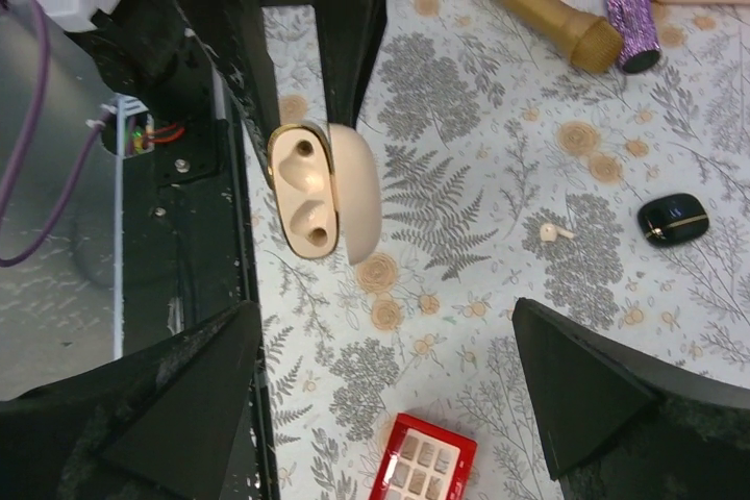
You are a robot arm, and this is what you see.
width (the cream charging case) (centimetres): 4.0
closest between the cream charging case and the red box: cream charging case
